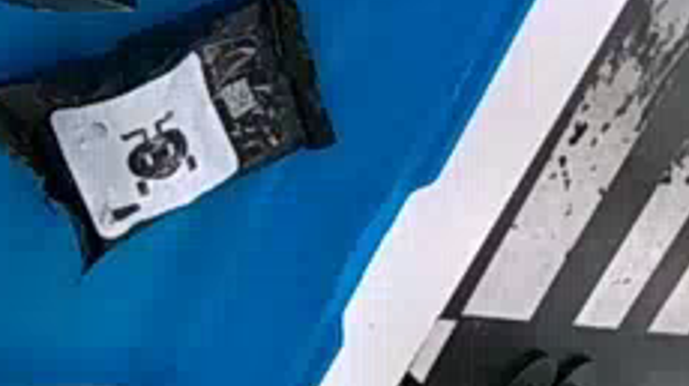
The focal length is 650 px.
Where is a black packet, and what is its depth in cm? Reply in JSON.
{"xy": [151, 121], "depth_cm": 24.4}
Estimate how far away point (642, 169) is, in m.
2.21
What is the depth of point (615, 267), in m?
2.46
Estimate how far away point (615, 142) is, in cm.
202.2
